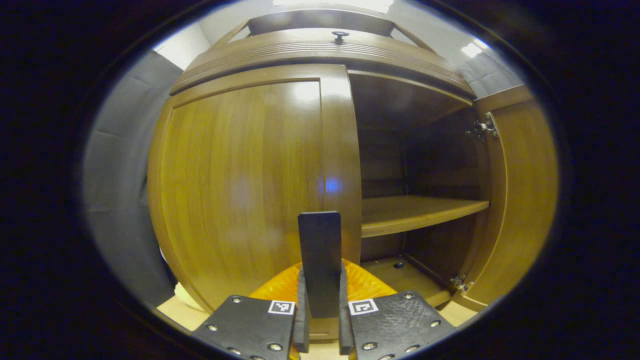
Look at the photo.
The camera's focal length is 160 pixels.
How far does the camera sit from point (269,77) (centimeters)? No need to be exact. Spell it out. fifteen centimetres
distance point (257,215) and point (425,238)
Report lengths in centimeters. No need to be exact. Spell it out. forty-eight centimetres
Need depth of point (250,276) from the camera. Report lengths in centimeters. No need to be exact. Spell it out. fifteen centimetres
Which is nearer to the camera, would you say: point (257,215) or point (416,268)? point (257,215)
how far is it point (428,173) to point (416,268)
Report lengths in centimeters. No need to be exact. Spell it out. thirty-four centimetres
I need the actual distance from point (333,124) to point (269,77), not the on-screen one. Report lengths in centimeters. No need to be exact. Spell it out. eleven centimetres
